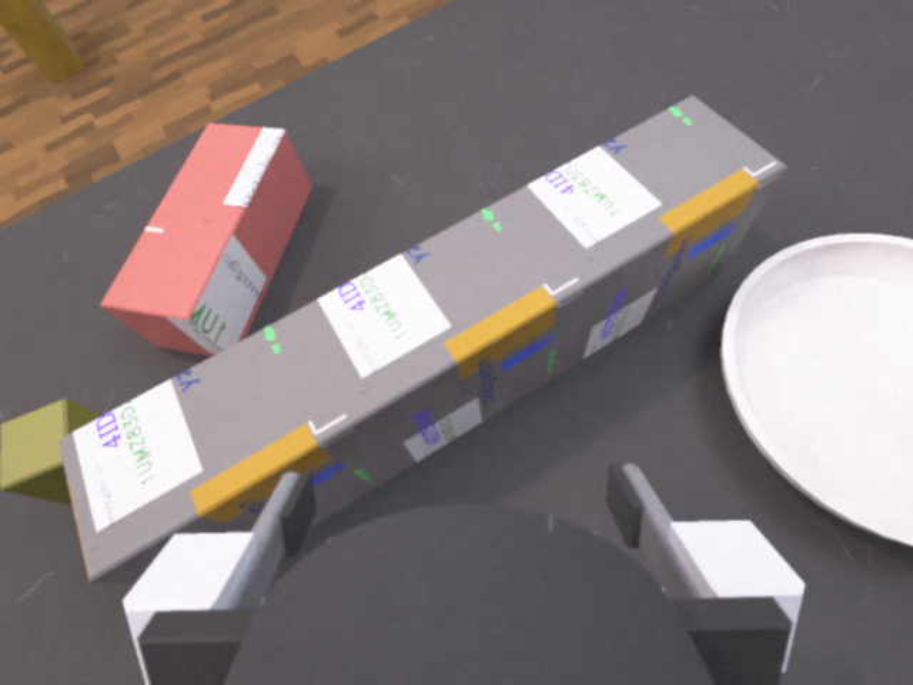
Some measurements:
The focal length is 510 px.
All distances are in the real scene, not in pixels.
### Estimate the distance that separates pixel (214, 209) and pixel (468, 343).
Around 13.7 centimeters.

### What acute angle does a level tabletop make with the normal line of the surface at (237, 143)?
Around 90 deg.

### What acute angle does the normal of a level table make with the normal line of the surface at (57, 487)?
Around 90 deg.

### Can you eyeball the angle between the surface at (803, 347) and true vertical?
Around 90 deg.

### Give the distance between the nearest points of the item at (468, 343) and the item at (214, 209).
Around 3.9 centimeters.

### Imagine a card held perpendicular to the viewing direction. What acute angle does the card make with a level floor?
Around 27 deg.

